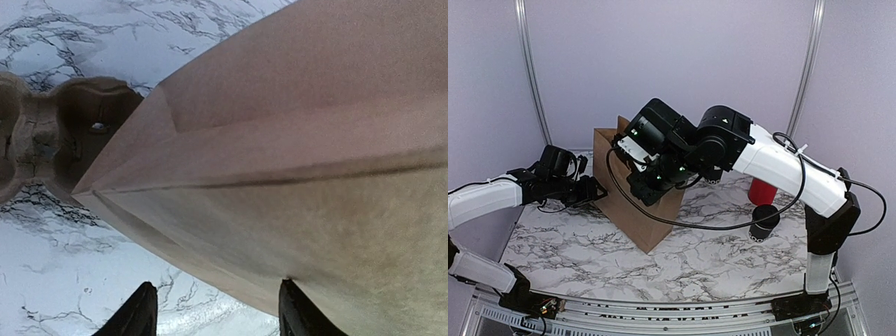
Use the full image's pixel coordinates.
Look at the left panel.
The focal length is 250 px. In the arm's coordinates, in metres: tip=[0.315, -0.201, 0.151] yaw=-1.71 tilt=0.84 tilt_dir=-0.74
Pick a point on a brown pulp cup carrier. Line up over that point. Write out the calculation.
Brown pulp cup carrier: pixel (41, 147)
Where the gripper would land: (134, 252)
Error right in the picture: about -0.086 m
Error up in the picture: about 0.078 m
Picture right, in the arm's axes = (cos(yaw), sin(yaw)) = (cos(-1.71), sin(-1.71)) = (-0.139, -0.990)
Picture up, in the arm's axes = (-sin(yaw), cos(yaw)) = (0.990, -0.139)
Move = error right * picture right + error up * picture up = -0.086 * (-0.139, -0.990) + 0.078 * (0.990, -0.139) = (0.089, 0.074) m
Goal = tip + move = (0.315, -0.201) + (0.089, 0.074) = (0.404, -0.127) m
Distance to move = sqrt(0.089^2 + 0.074^2) = 0.116 m
Lined up already (within 0.02 m)? 0.116 >= 0.02, so no
